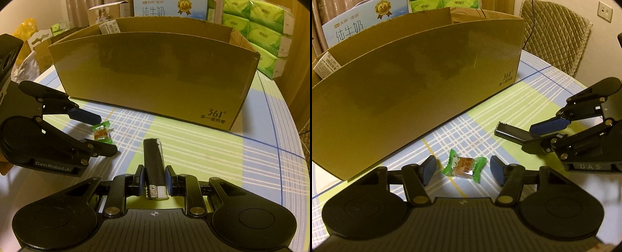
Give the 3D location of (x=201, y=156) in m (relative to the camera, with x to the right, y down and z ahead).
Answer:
(0.062, 0.029, 0.182)

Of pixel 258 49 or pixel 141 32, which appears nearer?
pixel 141 32

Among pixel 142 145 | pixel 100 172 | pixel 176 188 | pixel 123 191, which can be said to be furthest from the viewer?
pixel 142 145

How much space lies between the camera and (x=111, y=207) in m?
0.060

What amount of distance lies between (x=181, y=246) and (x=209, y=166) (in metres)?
0.147

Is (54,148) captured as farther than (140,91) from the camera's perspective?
No

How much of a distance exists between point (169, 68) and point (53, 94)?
0.154 metres

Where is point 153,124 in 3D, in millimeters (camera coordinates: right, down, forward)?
(-2, -14, 219)

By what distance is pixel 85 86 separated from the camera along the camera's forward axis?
0.232 metres

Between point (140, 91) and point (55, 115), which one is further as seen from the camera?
point (55, 115)

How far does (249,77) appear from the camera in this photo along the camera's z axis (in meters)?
0.128

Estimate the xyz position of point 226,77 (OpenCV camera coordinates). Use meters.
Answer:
(0.081, -0.064, 0.140)

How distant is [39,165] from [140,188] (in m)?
0.084

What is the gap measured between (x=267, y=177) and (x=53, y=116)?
0.385 metres

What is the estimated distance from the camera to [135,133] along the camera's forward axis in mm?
210

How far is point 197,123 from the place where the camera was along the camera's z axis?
21.8 cm

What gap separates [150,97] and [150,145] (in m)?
0.073

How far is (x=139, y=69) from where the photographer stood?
6.79 inches

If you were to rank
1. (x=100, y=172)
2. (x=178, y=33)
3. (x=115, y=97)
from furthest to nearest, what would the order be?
(x=178, y=33) → (x=115, y=97) → (x=100, y=172)

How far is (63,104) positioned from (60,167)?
0.332 feet

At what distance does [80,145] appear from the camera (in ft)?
0.421

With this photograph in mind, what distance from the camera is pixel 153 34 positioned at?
12.9 cm

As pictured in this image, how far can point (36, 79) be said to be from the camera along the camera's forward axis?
37.3 cm
